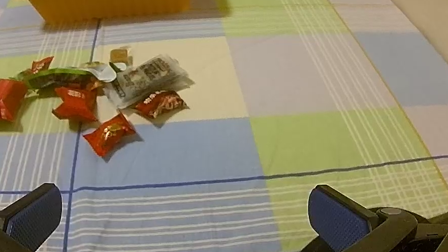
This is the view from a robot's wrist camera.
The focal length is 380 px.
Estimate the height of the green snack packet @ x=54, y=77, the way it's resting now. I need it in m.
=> 0.03 m.
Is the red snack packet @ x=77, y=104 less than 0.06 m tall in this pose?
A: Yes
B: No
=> A
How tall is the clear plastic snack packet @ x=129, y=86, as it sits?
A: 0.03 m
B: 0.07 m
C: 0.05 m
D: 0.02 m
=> D
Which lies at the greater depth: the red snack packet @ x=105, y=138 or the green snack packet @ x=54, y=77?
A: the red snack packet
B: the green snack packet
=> B
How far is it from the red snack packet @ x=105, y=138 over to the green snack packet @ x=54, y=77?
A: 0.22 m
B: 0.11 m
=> B
